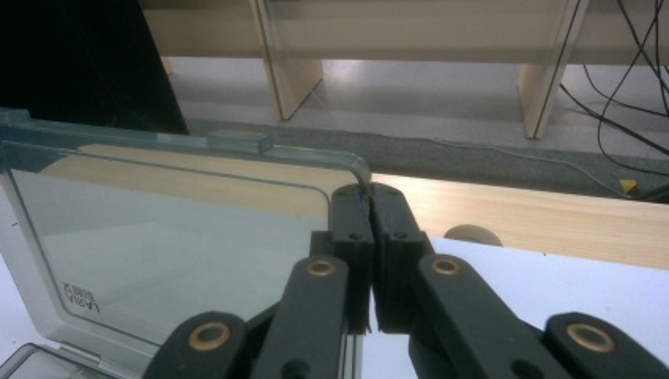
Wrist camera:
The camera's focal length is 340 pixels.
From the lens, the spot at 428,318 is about 0.063m away.
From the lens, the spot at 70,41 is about 1.018m away.
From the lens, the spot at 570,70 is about 1.879m away.
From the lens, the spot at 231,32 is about 1.546m away.
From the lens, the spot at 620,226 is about 0.293m away.
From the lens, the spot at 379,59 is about 1.480m away.
